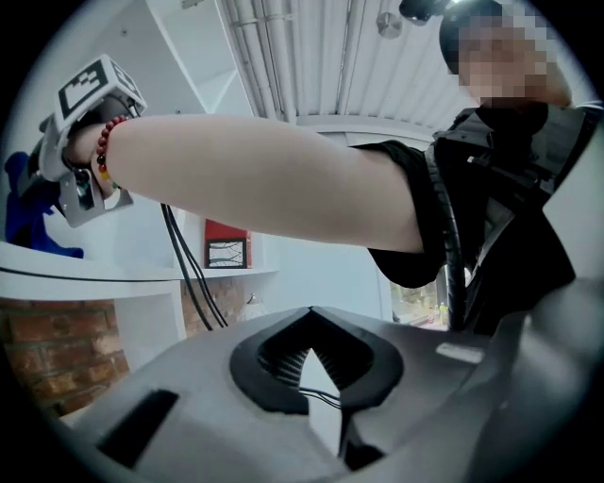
the spot at pixel 363,134 distance from viewpoint:
5 ft
the spot at pixel 275,309 or the spot at pixel 362,114 farther away:
the spot at pixel 362,114
nearer item, the spot at pixel 342,108 vs the spot at pixel 274,260:
the spot at pixel 274,260
viewer distance to the spot at pixel 343,116:
5 ft
sensor-to-spot at pixel 357,121 distance:
4 ft
the spot at pixel 362,114 to the spot at pixel 275,309 dist:
7 ft
